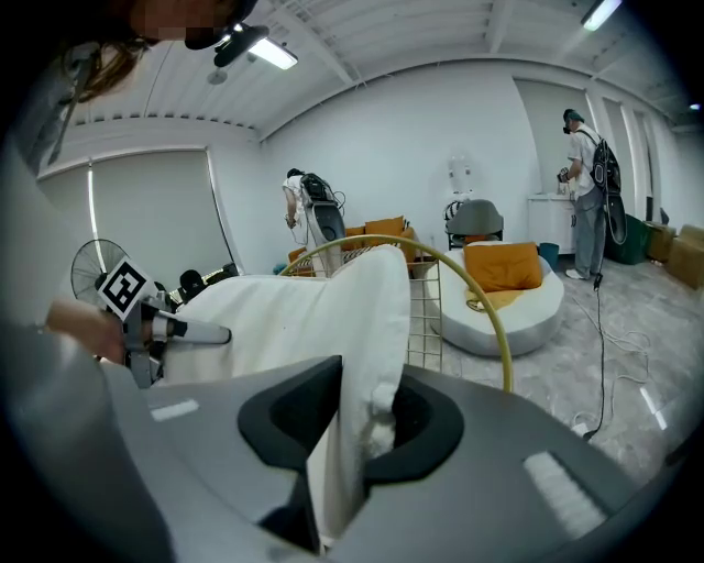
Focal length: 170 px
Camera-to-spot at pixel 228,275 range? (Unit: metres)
1.96 m
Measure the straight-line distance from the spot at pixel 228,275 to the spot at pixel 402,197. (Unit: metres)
2.55 m
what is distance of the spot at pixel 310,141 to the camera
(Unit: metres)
2.08 m
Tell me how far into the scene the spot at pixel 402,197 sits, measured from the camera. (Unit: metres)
1.96 m
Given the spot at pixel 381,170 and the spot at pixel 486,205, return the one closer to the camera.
The spot at pixel 486,205
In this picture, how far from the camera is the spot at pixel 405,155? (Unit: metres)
1.74 m
